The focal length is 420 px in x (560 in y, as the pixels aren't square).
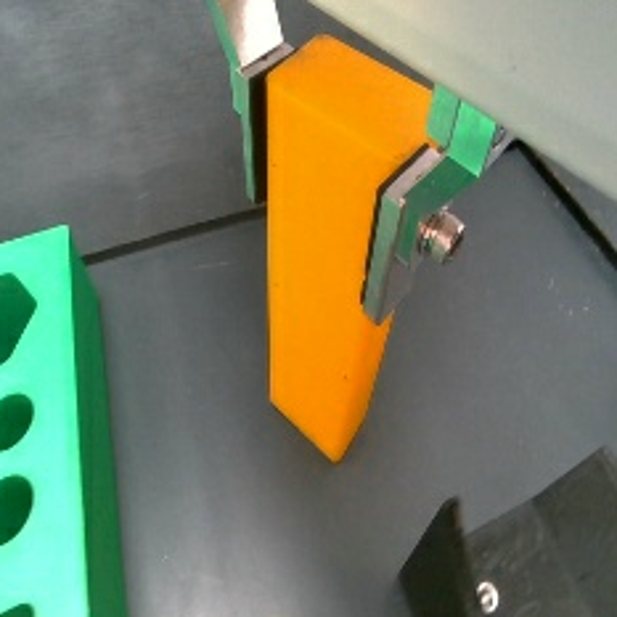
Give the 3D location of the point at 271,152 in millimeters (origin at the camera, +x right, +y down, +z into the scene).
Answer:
(-12, -39, 140)

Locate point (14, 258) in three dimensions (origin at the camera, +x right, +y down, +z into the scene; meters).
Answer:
(-0.165, -0.021, 0.226)

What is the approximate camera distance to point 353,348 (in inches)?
6.42

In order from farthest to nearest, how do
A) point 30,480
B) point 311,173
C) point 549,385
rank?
point 549,385 → point 30,480 → point 311,173

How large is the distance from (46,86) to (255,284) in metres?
0.169

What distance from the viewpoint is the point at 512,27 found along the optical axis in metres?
0.062

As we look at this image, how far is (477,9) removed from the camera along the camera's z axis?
0.212 feet

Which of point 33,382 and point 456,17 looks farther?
point 33,382

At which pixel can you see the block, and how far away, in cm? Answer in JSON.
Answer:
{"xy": [327, 255], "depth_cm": 14.6}

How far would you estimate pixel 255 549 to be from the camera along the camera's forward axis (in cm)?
20.5

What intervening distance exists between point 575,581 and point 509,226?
19.6 cm

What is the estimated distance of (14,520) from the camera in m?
0.179

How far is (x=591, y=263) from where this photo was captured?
31.0 cm

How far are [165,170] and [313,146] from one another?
20.2cm

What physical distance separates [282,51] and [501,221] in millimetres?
251

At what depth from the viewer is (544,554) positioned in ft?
0.666

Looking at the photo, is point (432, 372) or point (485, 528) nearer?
point (485, 528)

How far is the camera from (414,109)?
0.123m
